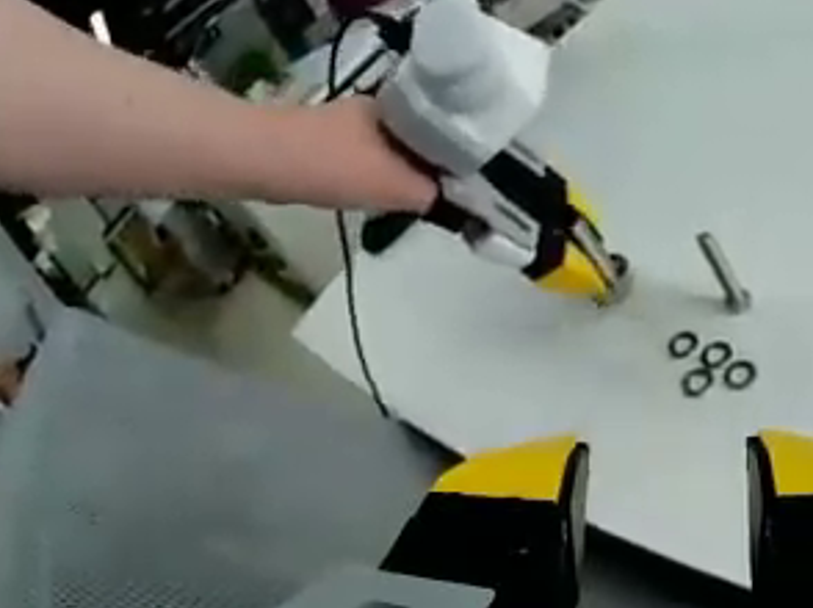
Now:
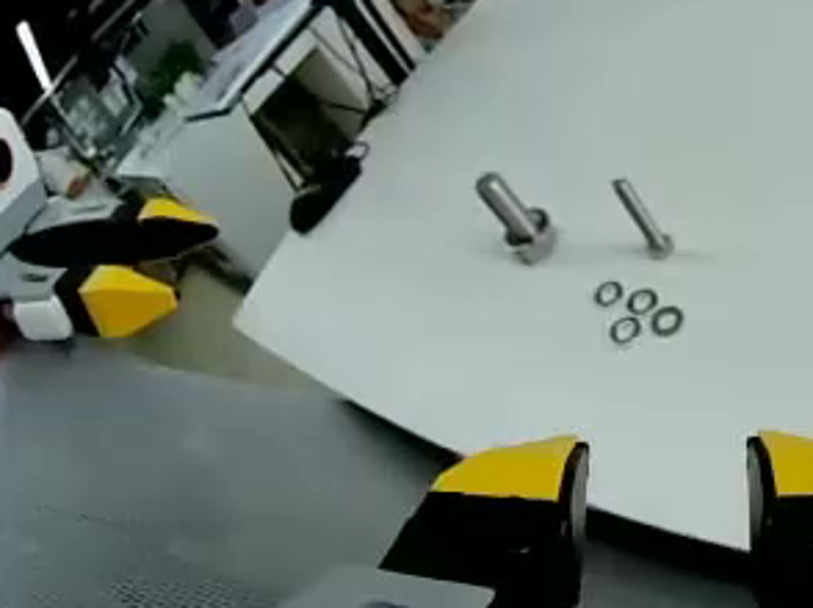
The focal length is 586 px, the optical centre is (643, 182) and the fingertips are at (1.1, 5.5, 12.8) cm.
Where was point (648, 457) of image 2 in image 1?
[707, 506]
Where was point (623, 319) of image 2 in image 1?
[696, 370]
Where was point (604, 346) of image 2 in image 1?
[676, 396]
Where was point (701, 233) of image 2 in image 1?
[778, 290]
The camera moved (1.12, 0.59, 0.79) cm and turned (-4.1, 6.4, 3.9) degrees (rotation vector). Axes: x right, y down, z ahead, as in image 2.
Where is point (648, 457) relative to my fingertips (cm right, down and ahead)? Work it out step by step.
Match in image 1: (707, 506)
Lens distortion: too large to triangulate
Depth by eye ≈ 26.2 cm
Right of the camera ≈ 0.3 cm
Down from the camera ≈ 13.4 cm
From the fingertips = (right, down, depth) - fingertips = (0.3, 13.4, 26.2) - (1.1, 5.5, 12.8) = (-0.8, 7.9, 13.4) cm
If I closed now, would that point be between the fingertips? no
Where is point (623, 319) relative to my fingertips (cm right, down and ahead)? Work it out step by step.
Match in image 1: (696, 370)
Lens distortion: too large to triangulate
Depth by eye ≈ 32.9 cm
Right of the camera ≈ -1.1 cm
Down from the camera ≈ 7.9 cm
From the fingertips = (right, down, depth) - fingertips = (-1.1, 7.9, 32.9) - (1.1, 5.5, 12.8) = (-2.2, 2.4, 20.1) cm
If I closed now, would that point be between the fingertips? no
